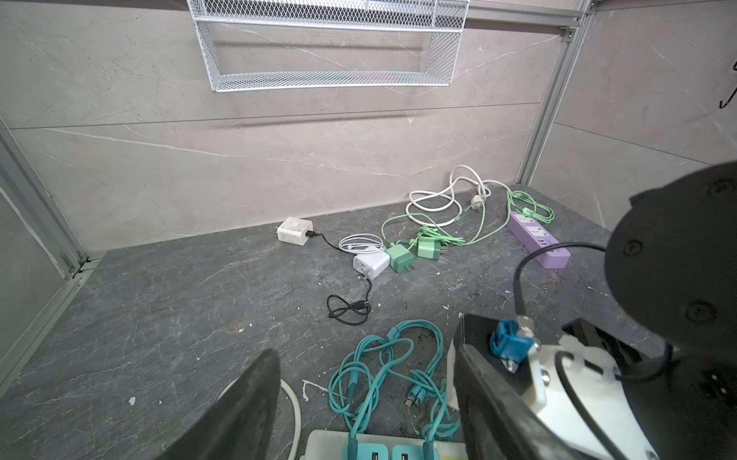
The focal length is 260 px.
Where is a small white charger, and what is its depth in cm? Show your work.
Pixel: (369, 264)
Opposite edges: (354, 268), (389, 263)
Size in the image = sqrt((389 - 354)**2 + (268 - 263)**2) = 35 px
Physical size ~ 6.6 cm
Distance from the camera = focal length * physical size / size in the image = 260 * 6.6 / 35 = 49.0 cm
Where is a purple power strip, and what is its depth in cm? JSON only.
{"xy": [526, 227], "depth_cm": 57.8}
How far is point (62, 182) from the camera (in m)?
0.476
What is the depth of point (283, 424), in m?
0.294
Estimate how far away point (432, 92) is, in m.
0.636
